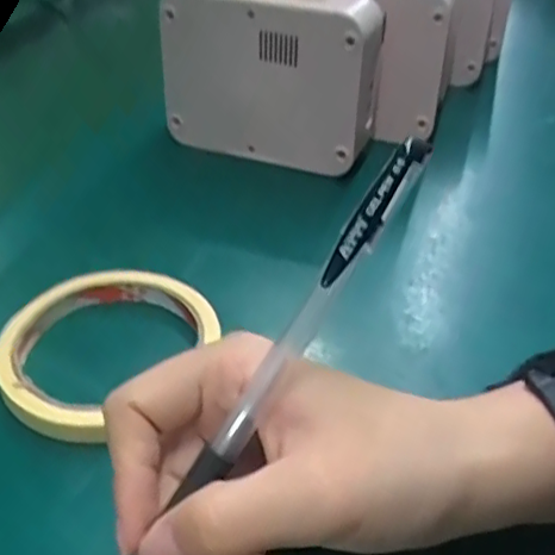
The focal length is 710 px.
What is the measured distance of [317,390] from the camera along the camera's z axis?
198mm

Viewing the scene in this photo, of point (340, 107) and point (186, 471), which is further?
point (340, 107)

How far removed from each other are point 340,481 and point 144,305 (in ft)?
0.61

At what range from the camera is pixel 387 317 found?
0.87 metres

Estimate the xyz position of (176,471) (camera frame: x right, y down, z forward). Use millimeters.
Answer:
(-29, 56, 206)

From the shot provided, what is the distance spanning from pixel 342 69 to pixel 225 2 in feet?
0.26

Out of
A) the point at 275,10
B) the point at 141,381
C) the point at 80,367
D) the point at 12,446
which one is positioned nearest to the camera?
the point at 141,381

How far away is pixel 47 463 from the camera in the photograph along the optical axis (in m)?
0.26

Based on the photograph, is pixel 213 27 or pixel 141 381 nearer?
pixel 141 381

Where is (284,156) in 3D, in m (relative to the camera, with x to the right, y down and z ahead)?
(0.004, -0.075, 0.437)

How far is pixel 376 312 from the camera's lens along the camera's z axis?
2.832 feet

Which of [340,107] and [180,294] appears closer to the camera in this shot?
[180,294]

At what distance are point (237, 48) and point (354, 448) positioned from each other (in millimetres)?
295

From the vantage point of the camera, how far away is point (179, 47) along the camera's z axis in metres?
0.43

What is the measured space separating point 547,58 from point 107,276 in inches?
23.72

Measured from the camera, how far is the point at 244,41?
1.345 ft

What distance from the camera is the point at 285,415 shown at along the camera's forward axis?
194 millimetres

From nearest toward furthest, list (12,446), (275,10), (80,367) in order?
(12,446), (80,367), (275,10)

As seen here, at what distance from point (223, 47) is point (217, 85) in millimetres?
24

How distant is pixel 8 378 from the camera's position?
0.28m

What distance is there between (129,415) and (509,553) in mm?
122

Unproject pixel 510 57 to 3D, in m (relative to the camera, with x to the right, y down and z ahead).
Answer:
(0.278, -0.262, 0.847)

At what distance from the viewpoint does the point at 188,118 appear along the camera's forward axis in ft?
1.48
